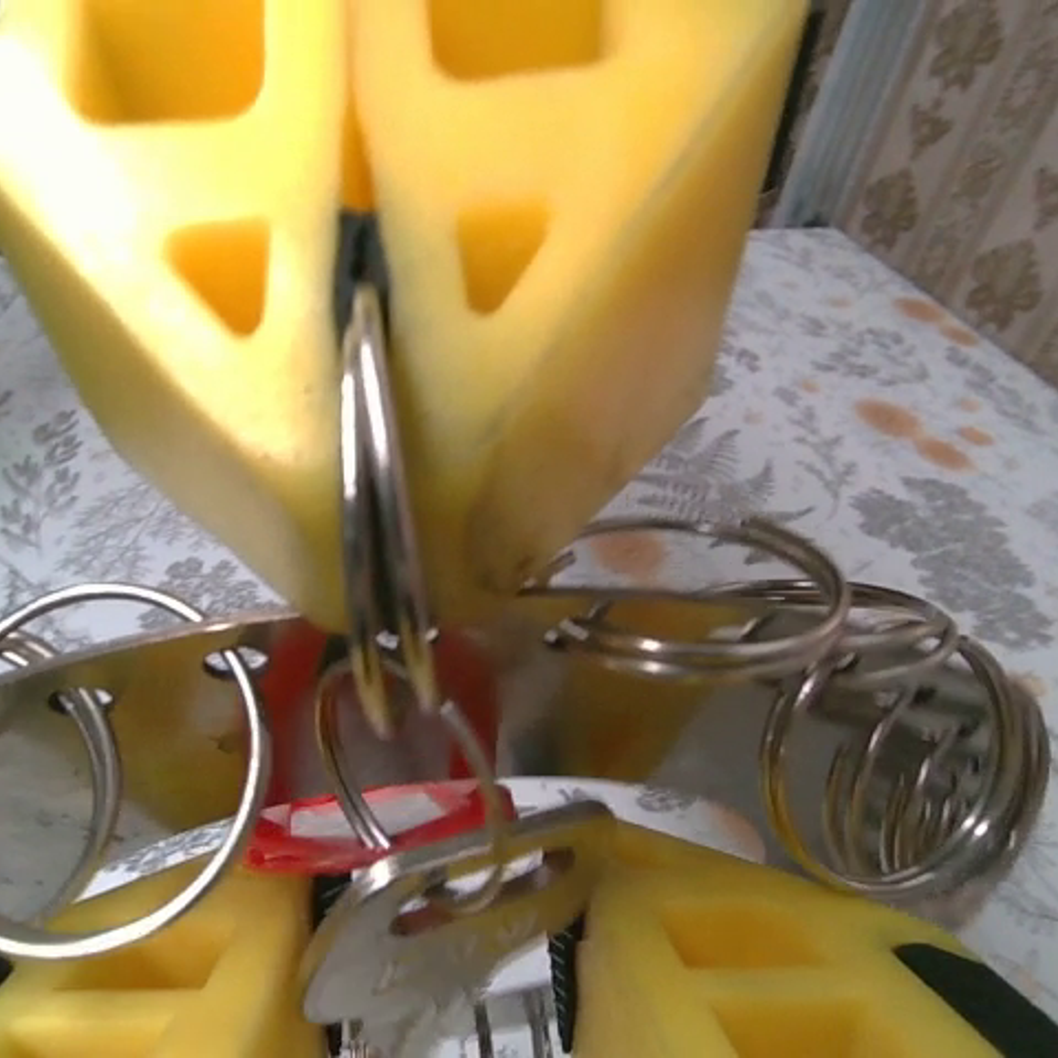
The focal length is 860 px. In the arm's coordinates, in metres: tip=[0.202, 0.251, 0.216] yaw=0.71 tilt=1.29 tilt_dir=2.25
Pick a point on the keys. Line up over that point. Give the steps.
Keys: pixel (428, 926)
Going straight down, the gripper lands at: (449, 856)
Offset right in the image ≈ -0.004 m
Offset up in the image ≈ -0.016 m
Image right, in the arm's axes = (cos(yaw), sin(yaw)) = (cos(0.71), sin(0.71)) = (0.758, 0.652)
Image up, in the arm's axes = (-sin(yaw), cos(yaw)) = (-0.652, 0.758)
Move = offset right × image right + offset up × image up = -0.004 × (0.758, 0.652) + (-0.016) × (-0.652, 0.758) = (0.007, -0.015) m
Goal = tip + move = (0.202, 0.251) + (0.007, -0.015) = (0.209, 0.236) m
Length of the move = √(0.007² + (-0.015)²) = 0.017 m
Lined up already (within 0.02 m)? 0.017 < 0.02, so yes
